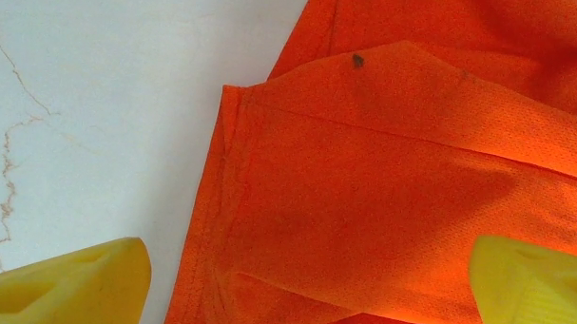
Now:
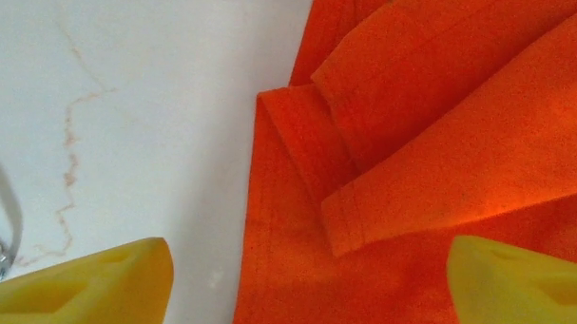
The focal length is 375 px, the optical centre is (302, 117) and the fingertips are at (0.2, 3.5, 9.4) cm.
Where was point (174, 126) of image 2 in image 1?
[121, 151]
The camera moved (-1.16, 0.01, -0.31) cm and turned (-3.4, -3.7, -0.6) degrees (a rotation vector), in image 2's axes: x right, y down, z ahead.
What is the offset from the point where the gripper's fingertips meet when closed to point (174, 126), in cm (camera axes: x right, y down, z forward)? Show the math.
Same point in image 1: (121, 151)
Lens distortion: small
Corrected for the turn = (121, 151) rotated by (3.4, 3.7, 0.6) degrees = (150, 126)
Shift in x = 150 − 174 = -24 px
Pixels from centre = 150 − 302 = -152 px
Depth = (focal length × move right − pixels from centre × move ahead) ÷ shift = (375 × (-1.16) − (-152) × (-0.31)) ÷ (-24) = (-435 − 47.12) ÷ (-24) = -482.12 ÷ (-24) = 20.1 cm
Right of the camera = (x − centre x) × depth ÷ focal length = (174 − 302) × 20.1 ÷ 375 = -6.9 cm
Down from the camera = (y − centre y) × depth ÷ focal length = (126 − 117) × 20.1 ÷ 375 = 0.5 cm
Offset = (right, down, depth) − fingertips = (-6.9, 0.5, 20.1) − (0.2, 3.5, 9.4) = (-7.1, -3.0, 10.7) cm
Between the fingers? no
